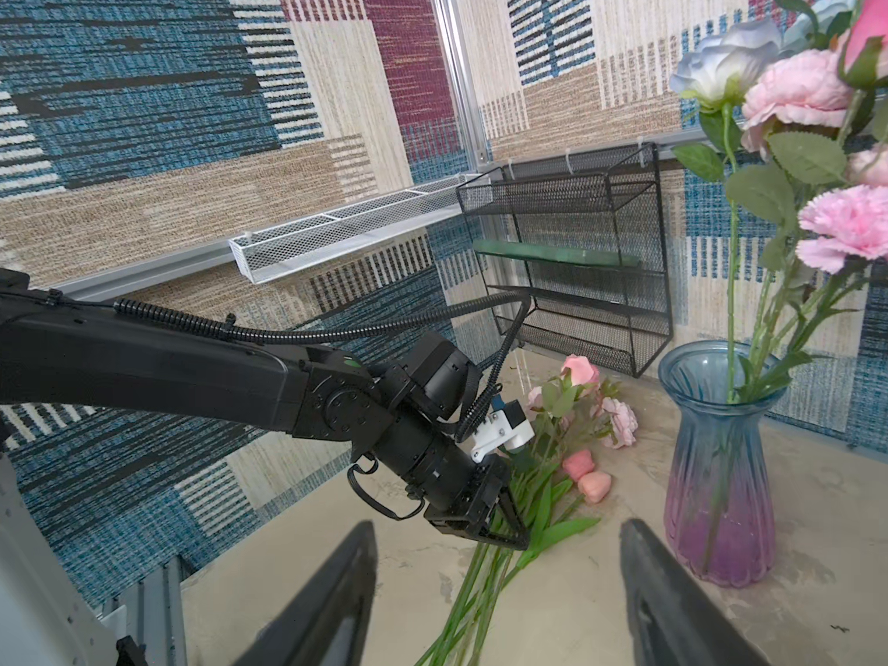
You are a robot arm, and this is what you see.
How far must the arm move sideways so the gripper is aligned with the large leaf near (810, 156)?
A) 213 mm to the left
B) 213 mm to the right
B)
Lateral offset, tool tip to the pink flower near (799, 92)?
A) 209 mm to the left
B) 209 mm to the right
B)
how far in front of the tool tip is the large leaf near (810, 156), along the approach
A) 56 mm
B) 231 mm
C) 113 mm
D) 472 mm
B)
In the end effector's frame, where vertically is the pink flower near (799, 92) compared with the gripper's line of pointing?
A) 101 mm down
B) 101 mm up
B)
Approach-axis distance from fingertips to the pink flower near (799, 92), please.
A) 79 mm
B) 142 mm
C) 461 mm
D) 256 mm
D)
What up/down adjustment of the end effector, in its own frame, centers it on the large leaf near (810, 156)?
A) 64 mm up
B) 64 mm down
A)
